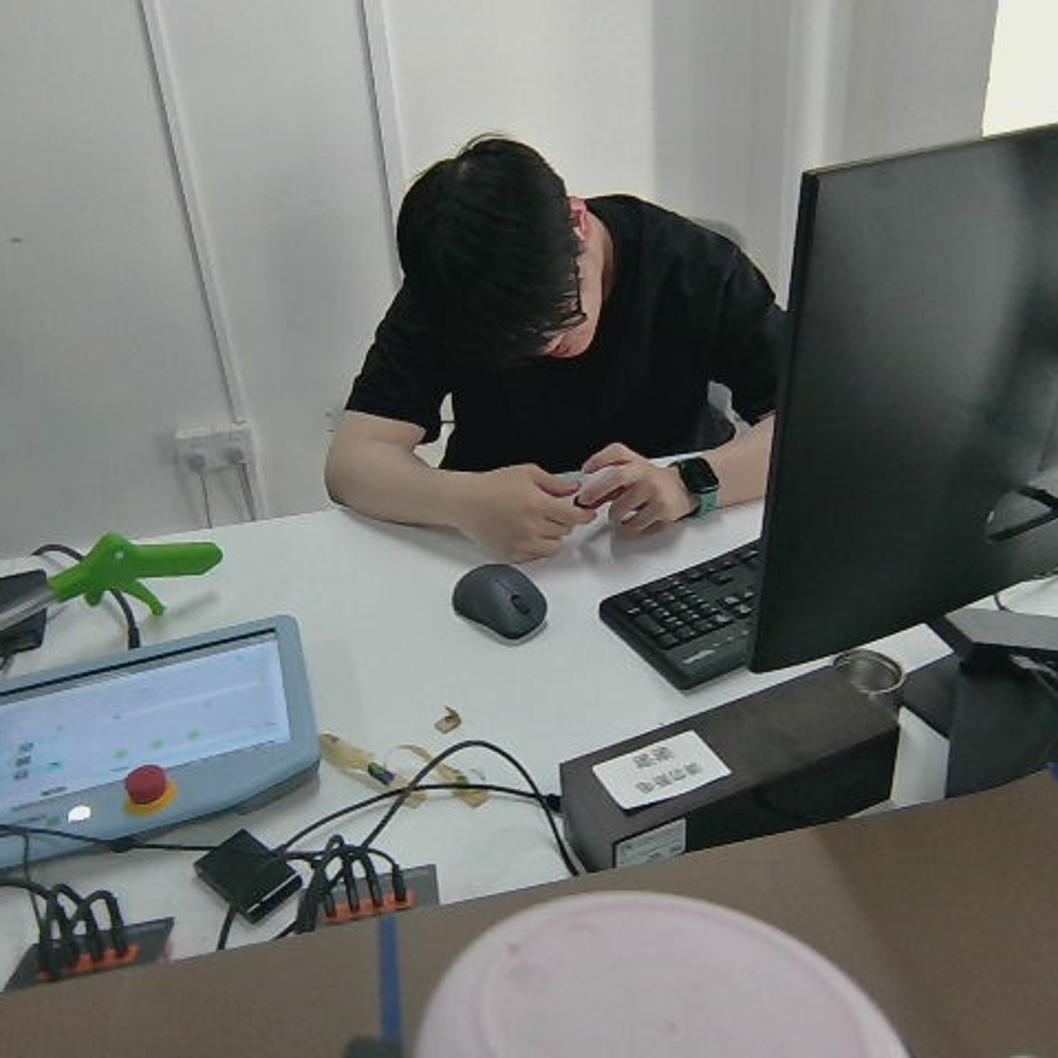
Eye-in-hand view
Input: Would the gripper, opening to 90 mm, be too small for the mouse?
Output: no
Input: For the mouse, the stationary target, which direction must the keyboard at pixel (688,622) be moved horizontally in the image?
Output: left
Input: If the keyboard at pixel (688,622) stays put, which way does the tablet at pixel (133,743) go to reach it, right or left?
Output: right
